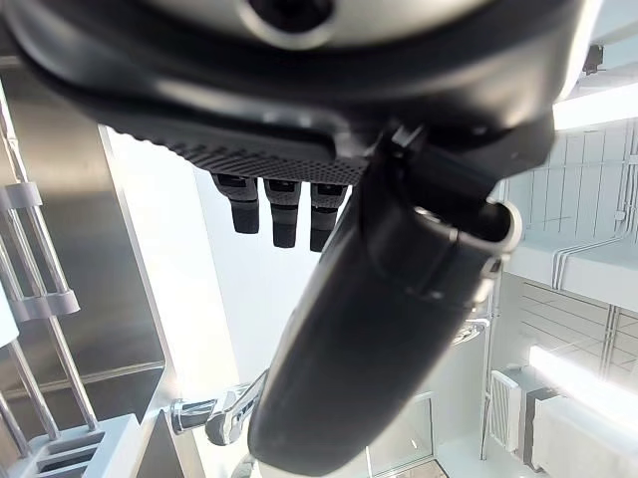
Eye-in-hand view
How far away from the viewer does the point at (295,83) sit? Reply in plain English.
The point at (295,83) sits about 4.5 cm away.

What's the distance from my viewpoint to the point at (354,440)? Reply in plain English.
Around 7.8 cm.

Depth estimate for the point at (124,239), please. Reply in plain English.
The point at (124,239) sits about 40.0 cm away.

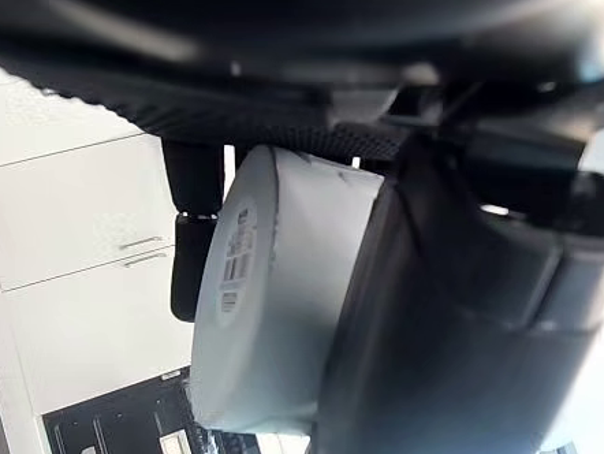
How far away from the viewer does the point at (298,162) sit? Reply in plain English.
The point at (298,162) sits about 9.3 cm away.

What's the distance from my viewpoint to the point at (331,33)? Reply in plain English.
Around 4.7 cm.

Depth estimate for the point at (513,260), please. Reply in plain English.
The point at (513,260) sits about 4.6 cm away.

